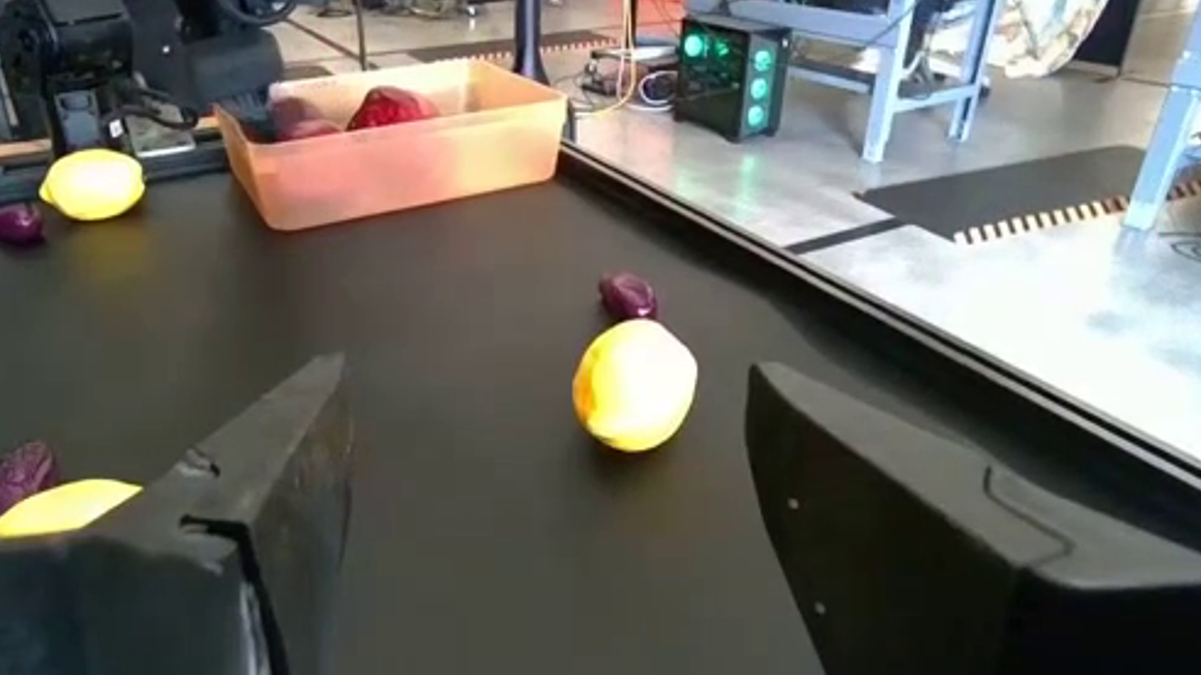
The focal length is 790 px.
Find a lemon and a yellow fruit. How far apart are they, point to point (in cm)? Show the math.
Lemon: pixel (72, 505), depth ≈ 26.1 cm
Yellow fruit: pixel (632, 392), depth ≈ 33.3 cm
Offset across the image ≈ 20.0 cm
Depth offset = 33.3 - 26.1 = 7.2 cm
Straight-line distance = √(offset across the image² + depth offset²) = √(20.0² + 7.2²) = 21.3 cm
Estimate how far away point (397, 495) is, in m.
0.323
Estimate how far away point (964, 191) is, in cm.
297.8
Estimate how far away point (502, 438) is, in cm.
35.4
